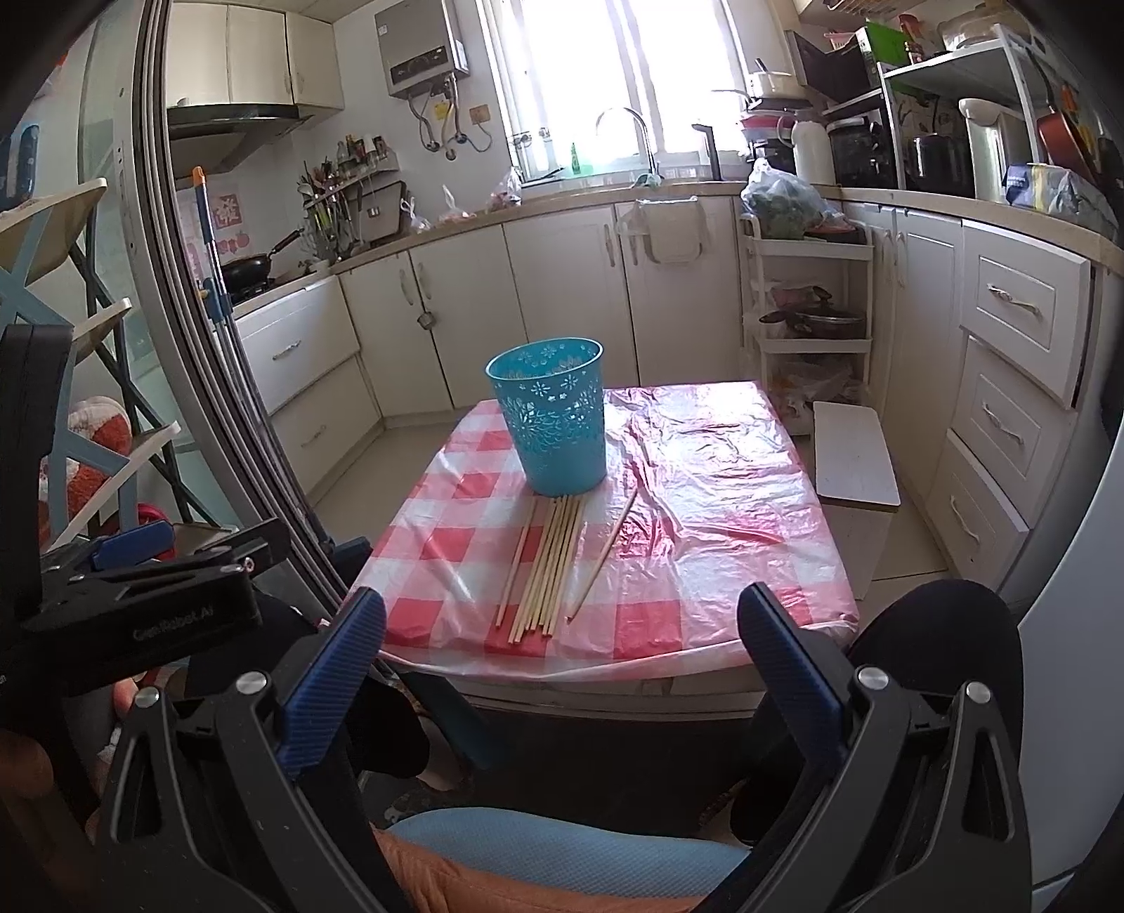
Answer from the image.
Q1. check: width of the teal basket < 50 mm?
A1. No.

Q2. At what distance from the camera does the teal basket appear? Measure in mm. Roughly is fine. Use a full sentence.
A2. The camera depth at the teal basket is 426 mm.

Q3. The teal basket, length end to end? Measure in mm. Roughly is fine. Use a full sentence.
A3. The span of the teal basket along its longest direction is 195 mm.

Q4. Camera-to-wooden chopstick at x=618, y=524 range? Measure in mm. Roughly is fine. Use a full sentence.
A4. The range from the camera to the wooden chopstick at x=618, y=524 is 449 mm.

